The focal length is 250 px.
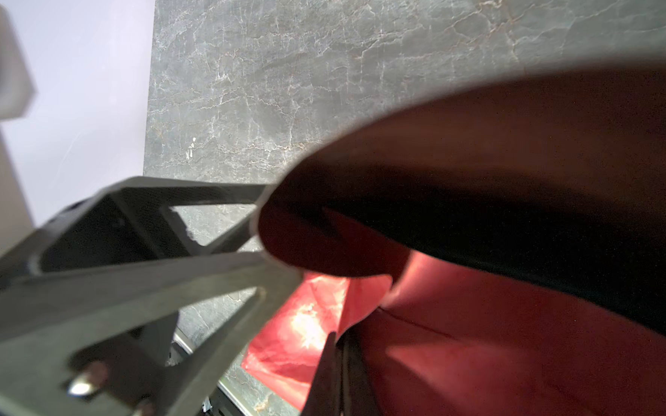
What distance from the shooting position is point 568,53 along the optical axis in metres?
0.151

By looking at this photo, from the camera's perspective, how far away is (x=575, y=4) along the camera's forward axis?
147 mm

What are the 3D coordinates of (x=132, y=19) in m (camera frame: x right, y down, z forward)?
(-0.337, -0.297, 0.430)

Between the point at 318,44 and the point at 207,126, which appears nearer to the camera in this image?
the point at 318,44

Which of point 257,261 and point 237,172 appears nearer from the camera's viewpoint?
point 257,261

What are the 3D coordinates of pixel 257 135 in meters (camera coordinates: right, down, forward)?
(-0.091, -0.083, 0.309)

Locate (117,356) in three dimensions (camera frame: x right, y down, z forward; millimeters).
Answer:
(-67, 43, 82)

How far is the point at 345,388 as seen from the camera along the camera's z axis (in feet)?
0.222

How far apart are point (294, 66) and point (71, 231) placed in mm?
235

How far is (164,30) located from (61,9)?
0.418 ft

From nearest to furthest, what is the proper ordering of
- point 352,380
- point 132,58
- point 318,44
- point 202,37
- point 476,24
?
point 352,380 → point 476,24 → point 318,44 → point 202,37 → point 132,58

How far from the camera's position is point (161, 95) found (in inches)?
17.10

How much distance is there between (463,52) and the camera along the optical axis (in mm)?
182

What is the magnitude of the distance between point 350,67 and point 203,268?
0.216m

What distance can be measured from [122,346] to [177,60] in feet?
1.459

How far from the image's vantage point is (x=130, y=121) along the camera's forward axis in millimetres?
470

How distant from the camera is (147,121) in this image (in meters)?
0.468

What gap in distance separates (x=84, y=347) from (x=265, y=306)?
0.048 meters

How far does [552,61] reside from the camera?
0.155 meters

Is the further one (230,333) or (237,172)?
(237,172)

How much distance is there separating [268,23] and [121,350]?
316mm

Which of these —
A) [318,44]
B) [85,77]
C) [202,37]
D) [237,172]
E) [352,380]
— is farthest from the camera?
[85,77]

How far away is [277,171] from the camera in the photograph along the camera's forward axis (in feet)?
0.969
